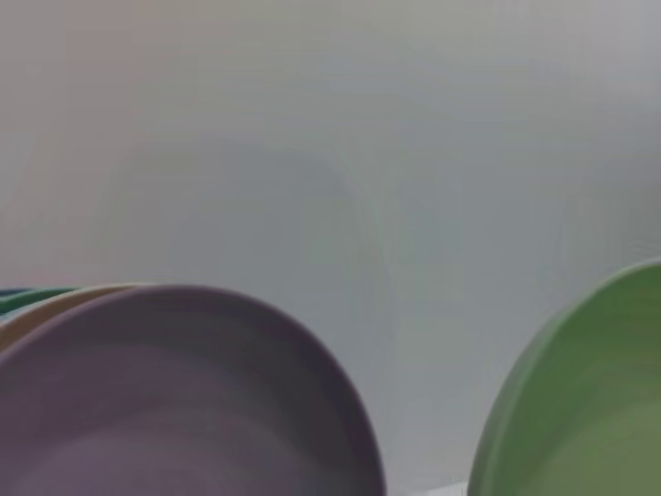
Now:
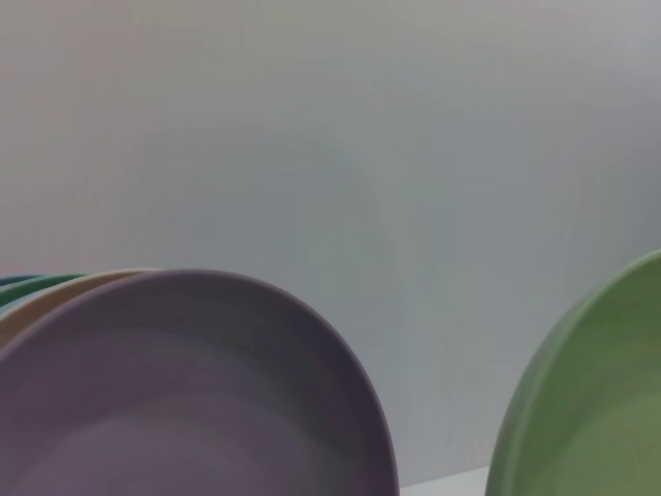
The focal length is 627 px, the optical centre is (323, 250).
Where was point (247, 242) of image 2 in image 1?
[236, 256]
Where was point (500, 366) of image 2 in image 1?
[488, 380]
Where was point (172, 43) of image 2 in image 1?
[163, 60]
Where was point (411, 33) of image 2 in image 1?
[399, 51]
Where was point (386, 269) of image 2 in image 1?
[375, 283]
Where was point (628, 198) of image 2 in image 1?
[613, 214]
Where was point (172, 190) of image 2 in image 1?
[162, 205]
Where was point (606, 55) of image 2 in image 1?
[591, 73]
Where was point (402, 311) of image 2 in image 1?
[390, 325]
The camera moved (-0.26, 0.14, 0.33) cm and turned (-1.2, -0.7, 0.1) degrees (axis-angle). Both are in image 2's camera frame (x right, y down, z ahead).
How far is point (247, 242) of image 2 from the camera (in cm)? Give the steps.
In image 1: (236, 256)
Lens distortion: small
Corrected for the turn = (236, 256) rotated by (1.2, 0.7, -0.1) degrees = (244, 243)
Disparity in x = 244 - 247 = -3 px, too small to triangulate
Estimated depth: about 44.8 cm
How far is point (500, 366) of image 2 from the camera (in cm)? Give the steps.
In image 1: (488, 380)
Lens distortion: small
Corrected for the turn = (488, 380) rotated by (1.2, 0.7, -0.1) degrees = (496, 366)
Disparity in x = 496 - 500 = -4 px, too small to triangulate
Estimated depth: about 52.5 cm
